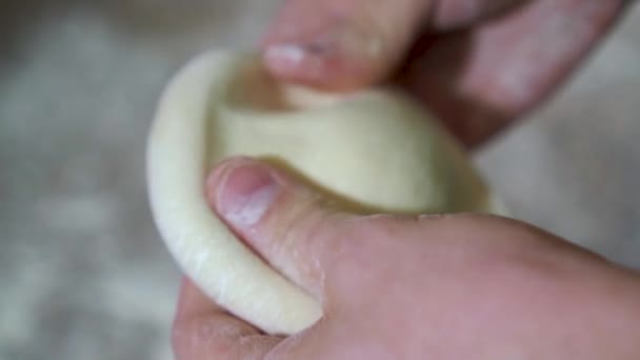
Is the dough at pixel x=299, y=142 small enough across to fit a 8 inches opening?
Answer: Yes.
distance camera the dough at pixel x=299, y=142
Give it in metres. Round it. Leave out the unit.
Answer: 0.38
